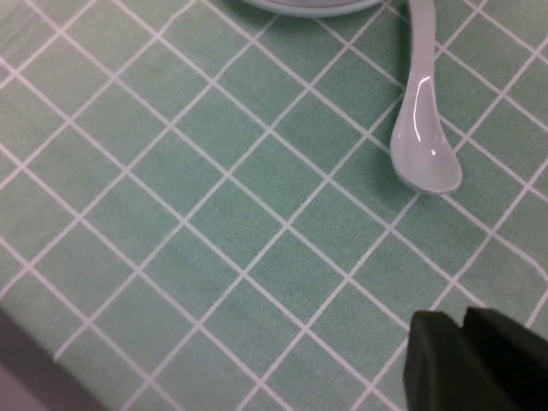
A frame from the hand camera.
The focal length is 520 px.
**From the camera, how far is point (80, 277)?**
around 29.9 cm

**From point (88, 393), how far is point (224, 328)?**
around 8.2 cm

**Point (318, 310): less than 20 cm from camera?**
no

